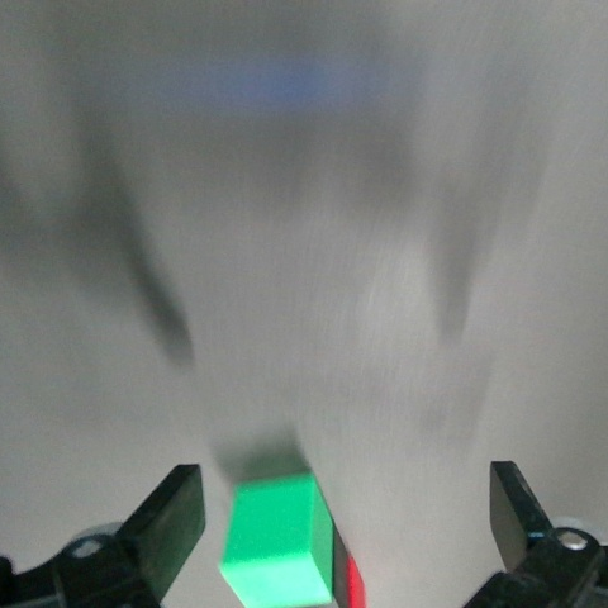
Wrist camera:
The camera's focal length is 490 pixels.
From the wrist camera, does the green cube show up left or right of the gripper?
(A) left (B) right
A
How far away along the pointing direction is the green cube from the gripper fingertips?
0.9 cm
Give the up/down error between the gripper's forward axis and the green cube, measured in the wrist camera view.
(A) 2.8 cm up (B) 2.8 cm down
B
